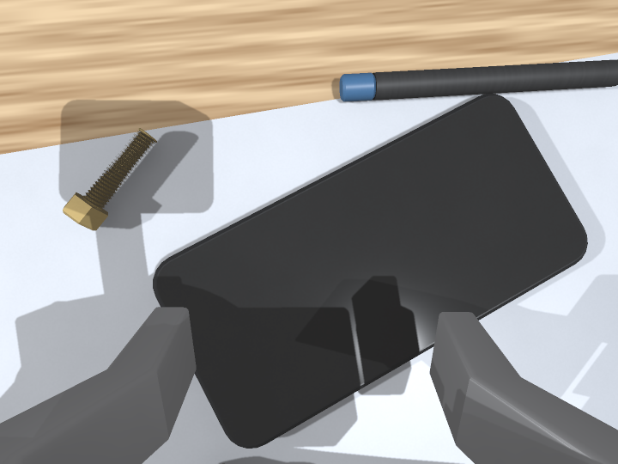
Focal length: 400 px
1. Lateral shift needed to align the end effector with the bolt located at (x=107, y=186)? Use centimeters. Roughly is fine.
left by 7 cm
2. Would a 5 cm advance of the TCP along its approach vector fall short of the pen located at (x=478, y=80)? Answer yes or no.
yes
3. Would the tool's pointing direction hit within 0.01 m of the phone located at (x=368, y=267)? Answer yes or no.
no
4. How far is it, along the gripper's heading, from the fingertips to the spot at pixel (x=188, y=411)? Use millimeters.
16 mm
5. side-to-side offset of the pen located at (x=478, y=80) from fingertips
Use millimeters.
right by 62 mm
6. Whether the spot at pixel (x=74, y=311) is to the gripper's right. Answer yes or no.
no
